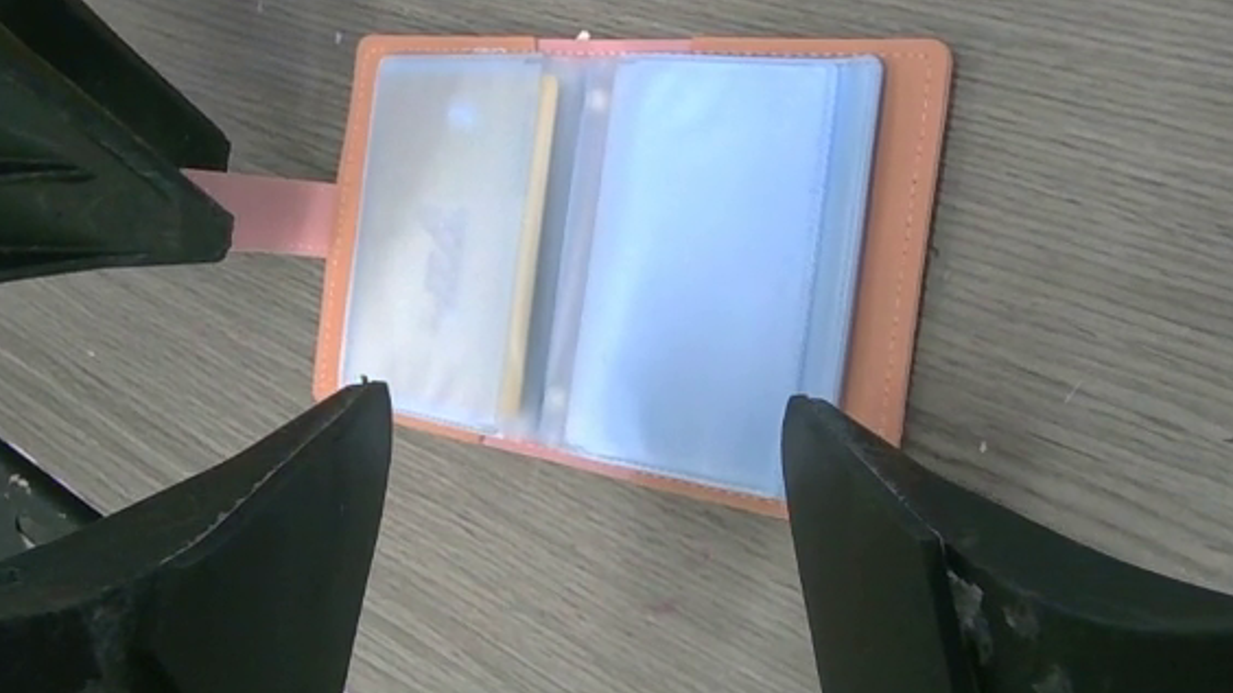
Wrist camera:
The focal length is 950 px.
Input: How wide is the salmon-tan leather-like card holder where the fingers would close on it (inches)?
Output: 4.0
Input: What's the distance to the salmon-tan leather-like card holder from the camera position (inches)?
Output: 8.8
